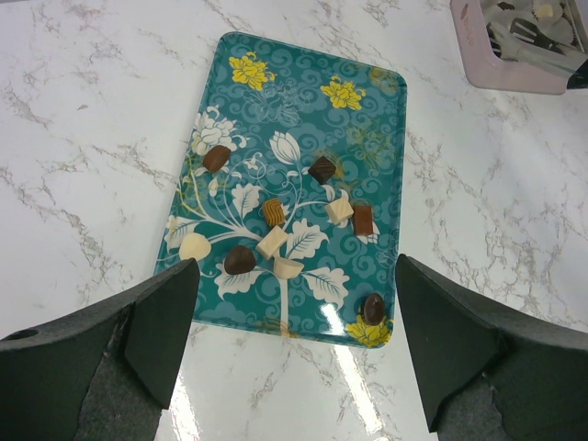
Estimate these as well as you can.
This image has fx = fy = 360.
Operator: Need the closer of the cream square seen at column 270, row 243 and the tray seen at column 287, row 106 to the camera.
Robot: the cream square
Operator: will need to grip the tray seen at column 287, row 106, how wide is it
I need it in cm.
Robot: 26.7 centimetres
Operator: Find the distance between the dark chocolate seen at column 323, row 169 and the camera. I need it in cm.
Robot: 43.9 centimetres
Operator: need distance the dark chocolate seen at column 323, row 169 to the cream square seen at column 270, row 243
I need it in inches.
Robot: 4.5 inches
